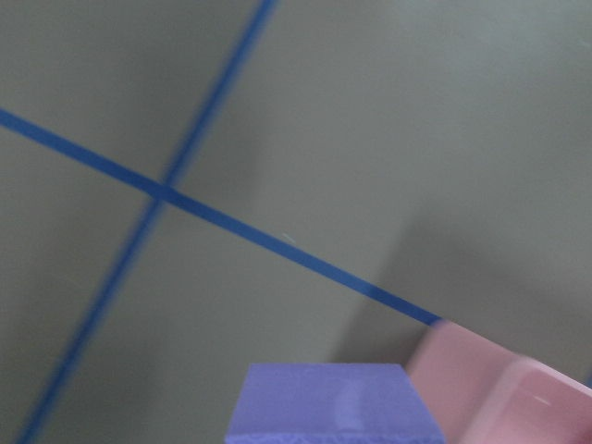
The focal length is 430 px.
**Question:** Tell which is farther away: the spot at (105,67) or the spot at (402,427).
[A] the spot at (105,67) [B] the spot at (402,427)
**Answer:** A

**Question:** What's the range from the camera to the spot at (267,211)?
[A] 20 centimeters [B] 30 centimeters [C] 44 centimeters [D] 66 centimeters
**Answer:** B

**Question:** At what distance from the camera does the spot at (199,329) appear?
[A] 30 centimeters [B] 48 centimeters
**Answer:** A

**Question:** Between the spot at (199,329) and the spot at (402,427), what's the distance?
[A] 20 centimeters [B] 10 centimeters [C] 43 centimeters
**Answer:** A

**Question:** how far away is the spot at (436,156) from the camera in this shot
[A] 31 centimeters [B] 5 centimeters [C] 17 centimeters [D] 9 centimeters
**Answer:** A

